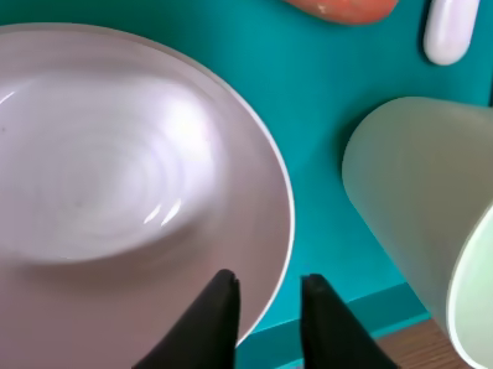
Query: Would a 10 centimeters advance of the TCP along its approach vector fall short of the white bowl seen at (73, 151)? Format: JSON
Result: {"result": false}
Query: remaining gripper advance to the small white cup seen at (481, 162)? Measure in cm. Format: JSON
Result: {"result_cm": 2.3}
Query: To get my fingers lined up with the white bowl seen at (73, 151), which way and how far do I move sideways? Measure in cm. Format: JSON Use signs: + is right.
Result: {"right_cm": -6.8}
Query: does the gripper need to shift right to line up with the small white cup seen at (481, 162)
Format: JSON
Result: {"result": true}
